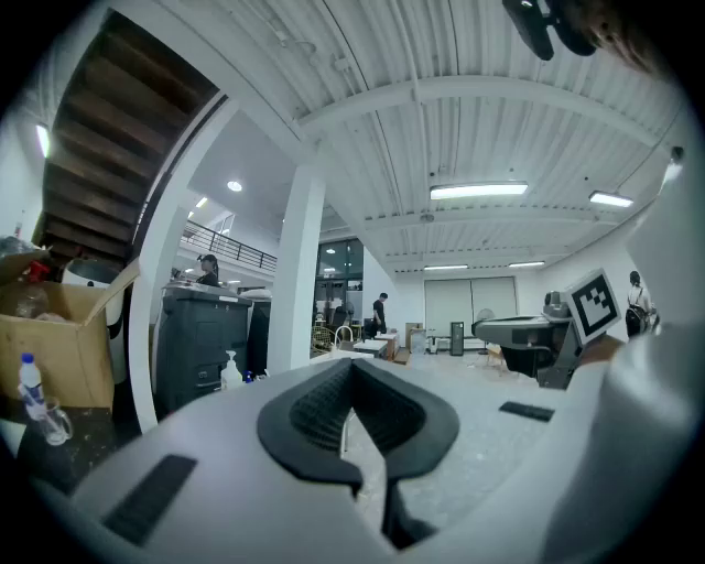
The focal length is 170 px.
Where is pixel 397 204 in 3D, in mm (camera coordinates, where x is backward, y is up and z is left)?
(-2373, 1147, -695)

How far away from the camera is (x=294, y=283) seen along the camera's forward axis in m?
1.11

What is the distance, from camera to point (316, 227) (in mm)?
1346

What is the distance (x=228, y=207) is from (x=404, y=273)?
280.13 inches

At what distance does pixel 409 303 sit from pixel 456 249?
271.9 centimetres

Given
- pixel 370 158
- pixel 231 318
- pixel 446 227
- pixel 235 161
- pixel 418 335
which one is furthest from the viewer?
pixel 418 335

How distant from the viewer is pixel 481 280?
5307 millimetres

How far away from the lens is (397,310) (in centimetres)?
601.0

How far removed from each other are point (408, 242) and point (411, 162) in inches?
89.65

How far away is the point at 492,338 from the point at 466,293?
6.70 metres

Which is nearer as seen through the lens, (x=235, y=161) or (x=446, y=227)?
(x=446, y=227)

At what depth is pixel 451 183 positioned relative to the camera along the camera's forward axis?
5.857ft

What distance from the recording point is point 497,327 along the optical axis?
16.7 cm

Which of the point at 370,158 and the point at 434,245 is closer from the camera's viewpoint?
the point at 370,158

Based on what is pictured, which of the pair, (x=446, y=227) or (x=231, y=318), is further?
(x=446, y=227)

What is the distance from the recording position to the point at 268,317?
132.1 cm

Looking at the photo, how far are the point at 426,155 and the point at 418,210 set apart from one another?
1.08 metres

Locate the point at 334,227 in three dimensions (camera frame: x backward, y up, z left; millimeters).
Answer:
(-6633, 2122, 723)

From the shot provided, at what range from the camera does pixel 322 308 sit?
7.39 metres

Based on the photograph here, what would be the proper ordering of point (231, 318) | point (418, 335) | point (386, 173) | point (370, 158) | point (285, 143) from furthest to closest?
1. point (418, 335)
2. point (386, 173)
3. point (370, 158)
4. point (285, 143)
5. point (231, 318)

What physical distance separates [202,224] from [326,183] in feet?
18.47

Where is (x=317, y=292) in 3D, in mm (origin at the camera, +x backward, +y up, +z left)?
(-7671, -643, 1602)

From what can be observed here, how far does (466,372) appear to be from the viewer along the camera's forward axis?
2.91 meters
